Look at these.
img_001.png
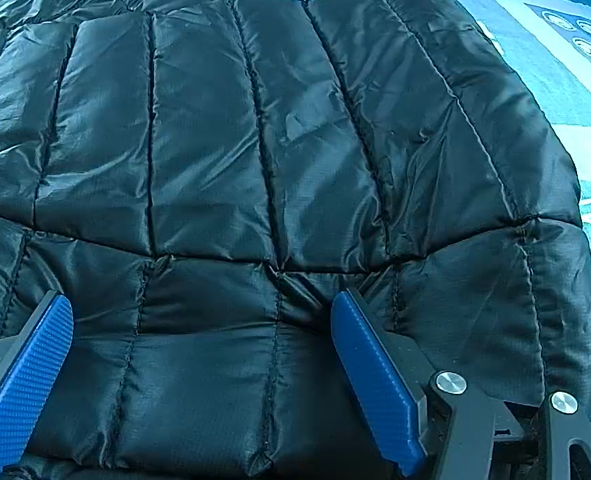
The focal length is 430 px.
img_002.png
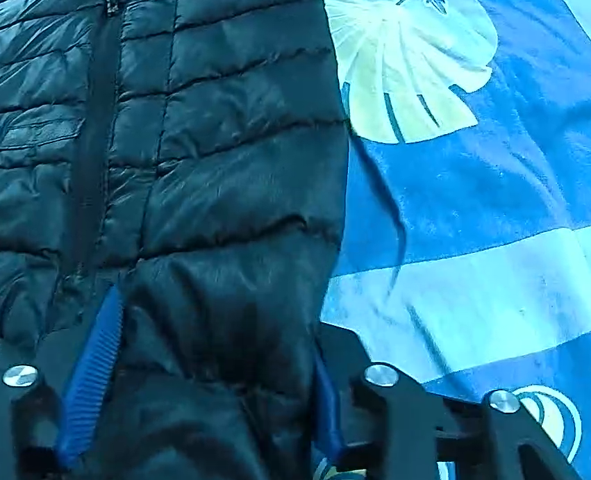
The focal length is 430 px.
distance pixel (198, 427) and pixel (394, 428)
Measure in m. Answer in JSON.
{"value_m": 0.049}
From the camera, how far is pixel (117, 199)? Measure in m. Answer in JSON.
{"value_m": 0.136}
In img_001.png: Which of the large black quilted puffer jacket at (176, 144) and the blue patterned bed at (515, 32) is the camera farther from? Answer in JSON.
{"value": "blue patterned bed"}
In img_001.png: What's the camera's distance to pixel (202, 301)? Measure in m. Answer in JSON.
{"value_m": 0.110}
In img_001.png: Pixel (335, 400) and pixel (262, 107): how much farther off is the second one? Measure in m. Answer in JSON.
{"value_m": 0.041}
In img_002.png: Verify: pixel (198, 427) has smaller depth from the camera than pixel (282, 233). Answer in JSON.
{"value": true}
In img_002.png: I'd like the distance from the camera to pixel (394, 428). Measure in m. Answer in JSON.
{"value_m": 0.070}
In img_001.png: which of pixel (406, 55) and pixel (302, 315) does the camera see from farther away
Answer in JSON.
{"value": "pixel (406, 55)"}
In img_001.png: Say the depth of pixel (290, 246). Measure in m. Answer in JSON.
{"value_m": 0.119}
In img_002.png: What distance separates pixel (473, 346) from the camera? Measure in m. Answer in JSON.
{"value_m": 0.126}
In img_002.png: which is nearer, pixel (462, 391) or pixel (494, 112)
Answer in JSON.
{"value": "pixel (462, 391)"}
